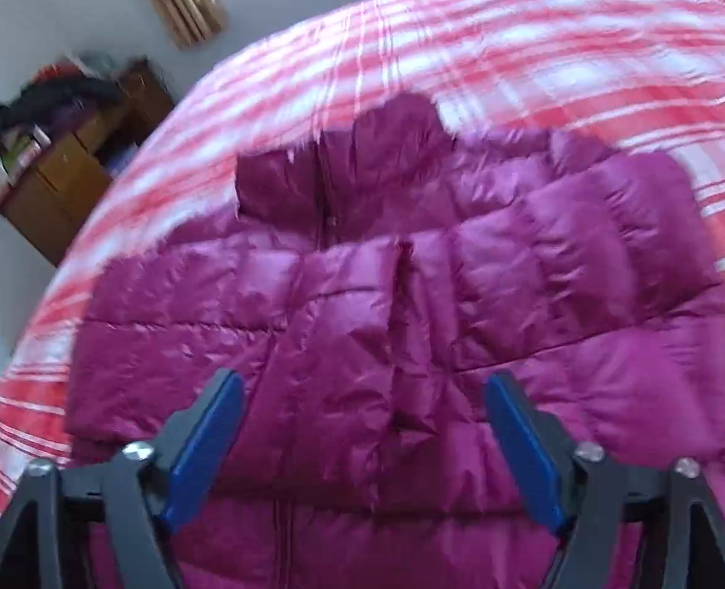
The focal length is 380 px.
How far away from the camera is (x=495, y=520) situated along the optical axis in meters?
0.12

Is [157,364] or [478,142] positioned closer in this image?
[157,364]

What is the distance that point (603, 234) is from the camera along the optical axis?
149 millimetres

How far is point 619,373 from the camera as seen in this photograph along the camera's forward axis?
0.412 feet

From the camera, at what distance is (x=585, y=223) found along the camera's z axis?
0.516ft

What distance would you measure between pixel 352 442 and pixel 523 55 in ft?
1.43

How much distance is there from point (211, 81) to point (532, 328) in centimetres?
113.0

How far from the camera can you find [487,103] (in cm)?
31.0

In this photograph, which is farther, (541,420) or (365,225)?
(365,225)

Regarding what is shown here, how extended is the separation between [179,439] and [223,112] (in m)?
0.70

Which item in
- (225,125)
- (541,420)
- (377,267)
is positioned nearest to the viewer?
(541,420)

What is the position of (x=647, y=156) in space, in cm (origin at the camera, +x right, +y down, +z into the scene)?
(15.3, -7.1, 14.9)

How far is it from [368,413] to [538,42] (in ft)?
1.54

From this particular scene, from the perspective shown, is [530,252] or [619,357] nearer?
[619,357]

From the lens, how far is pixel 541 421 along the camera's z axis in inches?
3.27

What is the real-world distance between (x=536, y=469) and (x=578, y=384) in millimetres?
78

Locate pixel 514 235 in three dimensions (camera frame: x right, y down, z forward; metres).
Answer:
(0.076, -0.029, 0.177)

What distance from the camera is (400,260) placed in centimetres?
19.6

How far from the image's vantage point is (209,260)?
240 mm

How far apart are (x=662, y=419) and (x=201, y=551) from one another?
0.21m

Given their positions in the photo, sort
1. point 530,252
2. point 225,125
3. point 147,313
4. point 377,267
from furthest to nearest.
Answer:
point 225,125 > point 147,313 > point 377,267 > point 530,252

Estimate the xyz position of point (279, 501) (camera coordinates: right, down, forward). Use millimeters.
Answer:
(-39, 98, 156)

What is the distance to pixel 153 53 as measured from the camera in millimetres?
1733
